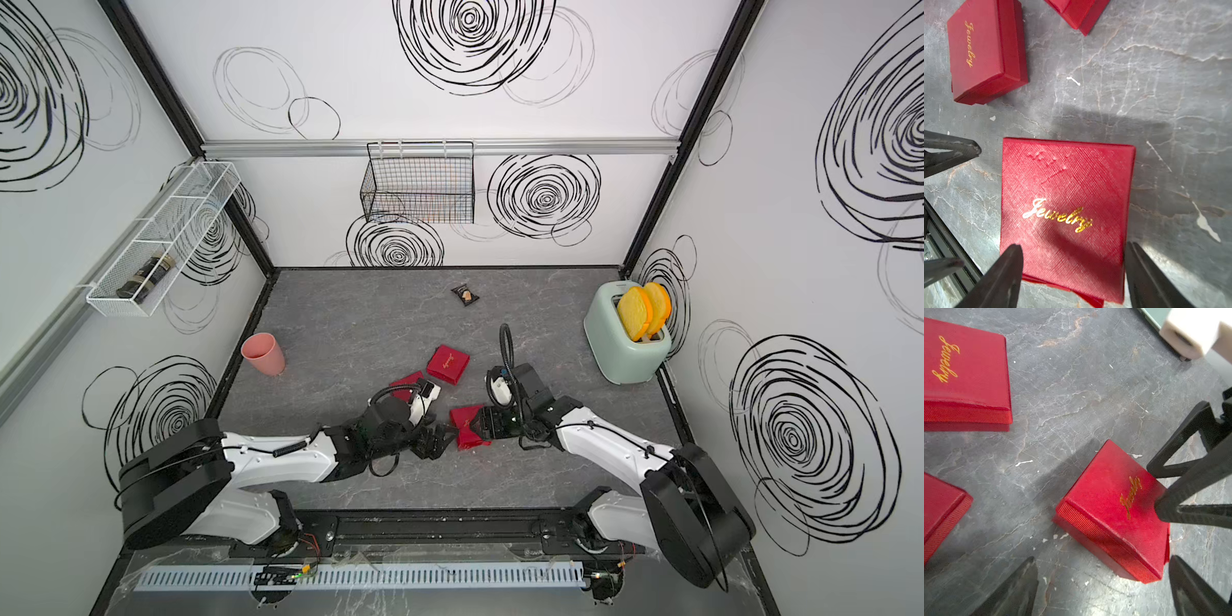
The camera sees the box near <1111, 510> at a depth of five inches.
